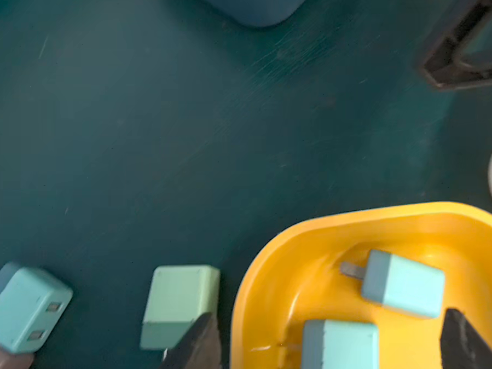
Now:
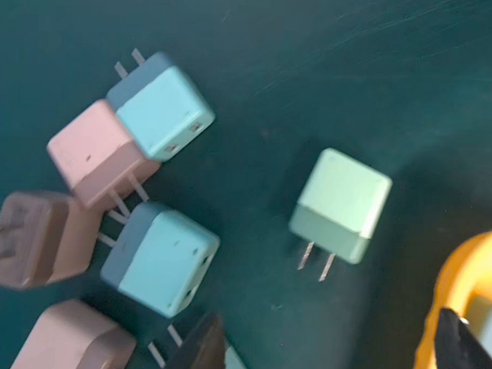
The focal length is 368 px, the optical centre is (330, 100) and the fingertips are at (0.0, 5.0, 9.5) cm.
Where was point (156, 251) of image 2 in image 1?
out of view
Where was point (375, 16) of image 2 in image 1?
[182, 150]
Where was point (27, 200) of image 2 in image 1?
out of view
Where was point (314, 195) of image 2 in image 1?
[152, 310]
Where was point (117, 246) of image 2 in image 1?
out of view
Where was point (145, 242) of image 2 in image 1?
out of view
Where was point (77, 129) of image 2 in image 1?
out of view
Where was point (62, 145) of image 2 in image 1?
out of view
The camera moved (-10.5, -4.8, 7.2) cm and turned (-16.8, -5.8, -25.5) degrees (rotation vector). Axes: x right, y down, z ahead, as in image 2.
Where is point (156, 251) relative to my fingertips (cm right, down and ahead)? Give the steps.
Same point in image 1: out of view, so can't triangulate
Estimated depth: about 18.7 cm
Right of the camera: about -8.8 cm
Down from the camera: about 7.1 cm
From the fingertips = (right, down, depth) - fingertips = (-8.8, 7.1, 18.7) - (0.0, 5.0, 9.5) = (-8.8, 2.1, 9.2) cm
Between the fingers? no
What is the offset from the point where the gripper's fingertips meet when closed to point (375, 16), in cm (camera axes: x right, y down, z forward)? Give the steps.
Same point in image 1: (182, 150)
Lens distortion: small
Without the rotation = (182, 150) rotated by (16.8, 5.8, 25.5) degrees = (236, -16)
Parallax in x = 236 - 375 = -139 px
Pixels from centre = 236 - 330 = -94 px
Depth = (focal length * move right - pixels from centre * move ahead) / parallax = (368 * (-10.5) - (-94) * 7.2) / (-139) = (-3864 - (-676.8)) / (-139) = -3187.2 / (-139) = 22.9 cm
Right of the camera: about 2.8 cm
Down from the camera: about -4.9 cm
From the fingertips = (right, down, depth) - fingertips = (2.8, -4.9, 22.9) - (0.0, 5.0, 9.5) = (2.8, -9.9, 13.4) cm
Between the fingers? no
